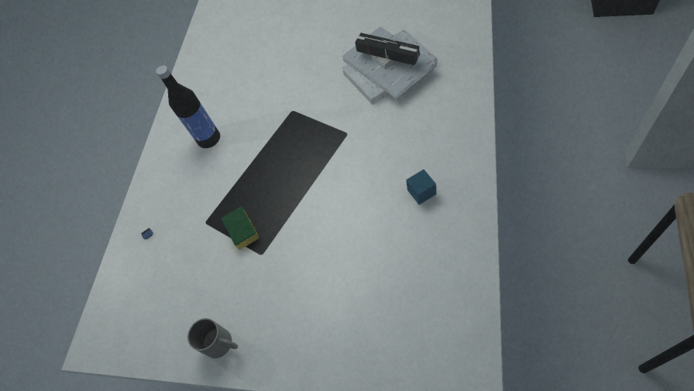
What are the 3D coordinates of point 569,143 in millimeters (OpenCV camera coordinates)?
(931, -219, 2082)

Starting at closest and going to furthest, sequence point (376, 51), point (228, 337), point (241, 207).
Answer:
point (228, 337), point (241, 207), point (376, 51)

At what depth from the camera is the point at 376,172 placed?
138.0cm

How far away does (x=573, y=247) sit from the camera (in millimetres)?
1864

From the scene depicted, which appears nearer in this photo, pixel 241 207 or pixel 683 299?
pixel 241 207

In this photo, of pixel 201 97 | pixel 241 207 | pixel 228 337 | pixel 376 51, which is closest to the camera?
pixel 228 337

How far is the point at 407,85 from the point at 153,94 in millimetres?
1696

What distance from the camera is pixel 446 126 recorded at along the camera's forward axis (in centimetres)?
141.7

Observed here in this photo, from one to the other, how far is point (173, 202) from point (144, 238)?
0.426 feet

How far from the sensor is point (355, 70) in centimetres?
154.0

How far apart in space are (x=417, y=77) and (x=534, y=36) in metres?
1.232

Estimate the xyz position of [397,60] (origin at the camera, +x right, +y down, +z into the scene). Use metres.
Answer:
(0.150, -0.398, 1.474)

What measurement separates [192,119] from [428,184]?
0.684 meters

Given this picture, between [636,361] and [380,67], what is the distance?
1.273 m

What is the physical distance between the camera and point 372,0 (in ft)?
5.655

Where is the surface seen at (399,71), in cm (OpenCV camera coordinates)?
(15.6, -36.9, 148.5)

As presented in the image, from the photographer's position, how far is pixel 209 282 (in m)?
1.301

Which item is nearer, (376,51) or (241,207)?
(241,207)

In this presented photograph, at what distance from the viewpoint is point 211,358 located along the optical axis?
120.1 centimetres

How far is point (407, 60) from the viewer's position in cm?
145.1

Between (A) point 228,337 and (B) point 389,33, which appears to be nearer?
(A) point 228,337

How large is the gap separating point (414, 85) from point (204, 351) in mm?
944

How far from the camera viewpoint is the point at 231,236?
1315mm
